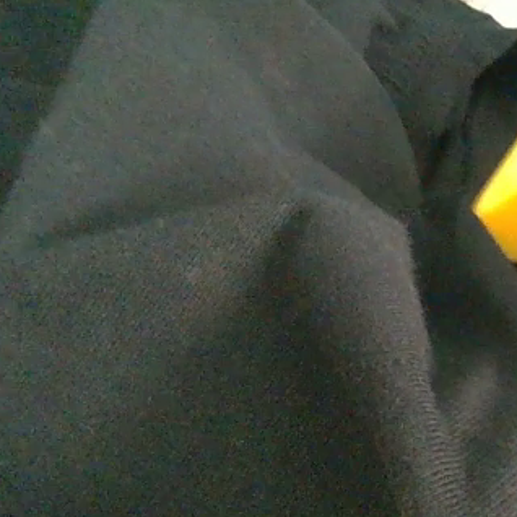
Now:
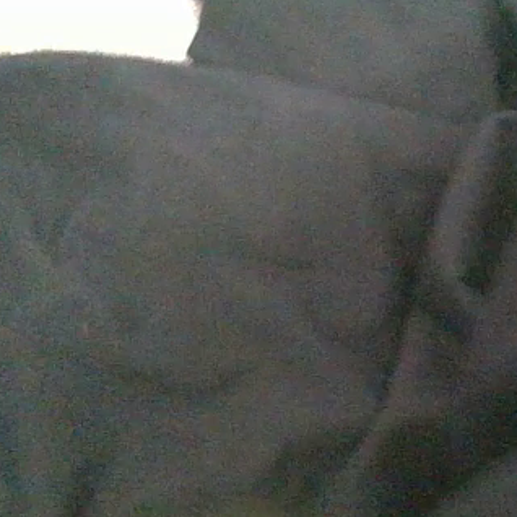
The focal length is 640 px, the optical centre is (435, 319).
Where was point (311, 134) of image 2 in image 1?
out of view
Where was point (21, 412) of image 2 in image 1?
out of view
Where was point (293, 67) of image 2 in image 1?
out of view
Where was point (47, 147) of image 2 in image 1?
out of view
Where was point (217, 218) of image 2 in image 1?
out of view
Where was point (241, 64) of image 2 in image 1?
out of view
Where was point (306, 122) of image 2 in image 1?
out of view
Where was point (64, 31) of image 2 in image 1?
out of view
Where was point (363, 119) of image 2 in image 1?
out of view
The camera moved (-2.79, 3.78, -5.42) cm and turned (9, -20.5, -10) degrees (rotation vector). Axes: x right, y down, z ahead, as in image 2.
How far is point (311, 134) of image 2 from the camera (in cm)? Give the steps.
Match in image 1: out of view, so can't triangulate
Depth by eye ≈ 25.8 cm
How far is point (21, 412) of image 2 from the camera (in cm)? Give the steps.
Match in image 1: out of view, so can't triangulate
Depth by eye ≈ 20.0 cm
